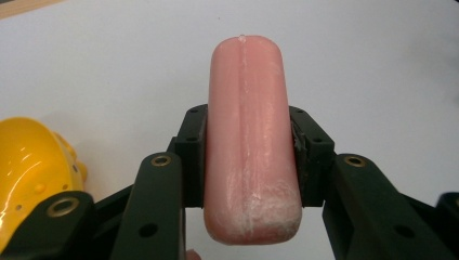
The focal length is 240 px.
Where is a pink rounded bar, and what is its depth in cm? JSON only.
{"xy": [252, 199], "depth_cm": 7.5}
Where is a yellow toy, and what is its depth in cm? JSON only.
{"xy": [42, 170], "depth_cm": 18.1}
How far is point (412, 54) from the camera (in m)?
0.31
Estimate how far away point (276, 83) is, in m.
0.09
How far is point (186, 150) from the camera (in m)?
0.08
